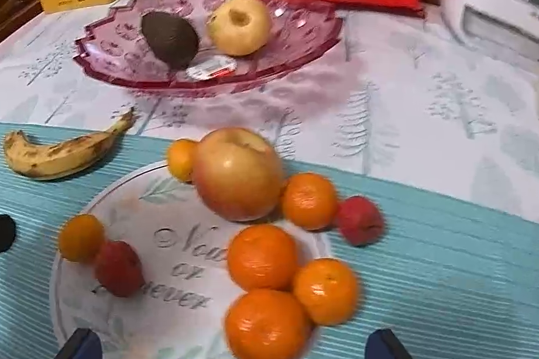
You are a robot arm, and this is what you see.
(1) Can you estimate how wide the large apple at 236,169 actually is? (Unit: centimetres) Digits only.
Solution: 5.8
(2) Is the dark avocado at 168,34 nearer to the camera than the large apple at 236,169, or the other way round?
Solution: large apple
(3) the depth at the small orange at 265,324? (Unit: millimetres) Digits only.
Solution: 180
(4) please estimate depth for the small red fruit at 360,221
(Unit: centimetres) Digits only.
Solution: 22.2
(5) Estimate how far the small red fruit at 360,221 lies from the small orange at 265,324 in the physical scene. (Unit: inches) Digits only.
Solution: 3.7
